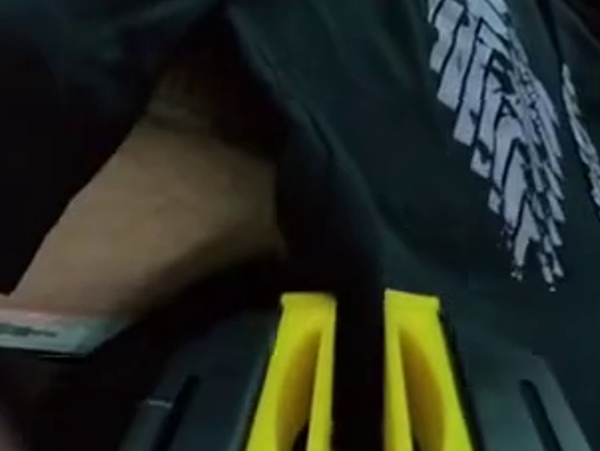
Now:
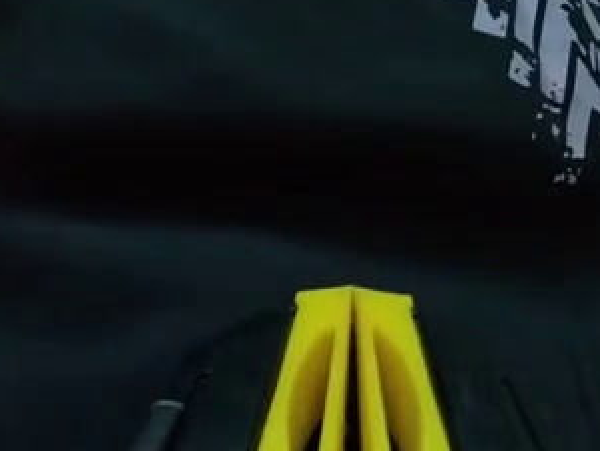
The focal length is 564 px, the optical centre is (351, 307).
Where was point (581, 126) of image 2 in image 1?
[522, 247]
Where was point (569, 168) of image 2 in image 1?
[517, 271]
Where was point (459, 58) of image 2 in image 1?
[460, 187]
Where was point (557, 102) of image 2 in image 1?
[511, 227]
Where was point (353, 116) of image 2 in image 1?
[407, 203]
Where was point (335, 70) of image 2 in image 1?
[401, 171]
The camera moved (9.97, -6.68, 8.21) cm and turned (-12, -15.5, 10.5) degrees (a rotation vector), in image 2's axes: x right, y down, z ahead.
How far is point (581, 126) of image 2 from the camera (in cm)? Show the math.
In image 1: (522, 247)
Lens distortion: too large to triangulate
Estimated depth ~ 26.4 cm
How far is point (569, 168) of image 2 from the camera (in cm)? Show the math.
In image 1: (517, 271)
Lens distortion: too large to triangulate
Estimated depth ~ 25.9 cm
